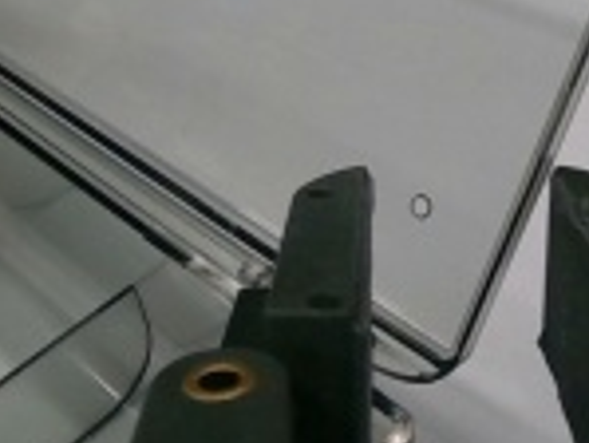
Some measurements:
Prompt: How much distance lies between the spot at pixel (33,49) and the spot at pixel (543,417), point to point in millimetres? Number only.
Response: 119

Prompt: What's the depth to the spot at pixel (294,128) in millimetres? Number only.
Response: 115

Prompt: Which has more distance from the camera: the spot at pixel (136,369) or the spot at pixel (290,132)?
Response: spot at pixel (136,369)

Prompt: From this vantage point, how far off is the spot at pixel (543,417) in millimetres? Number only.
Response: 151

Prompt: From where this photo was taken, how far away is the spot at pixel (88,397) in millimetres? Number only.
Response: 151

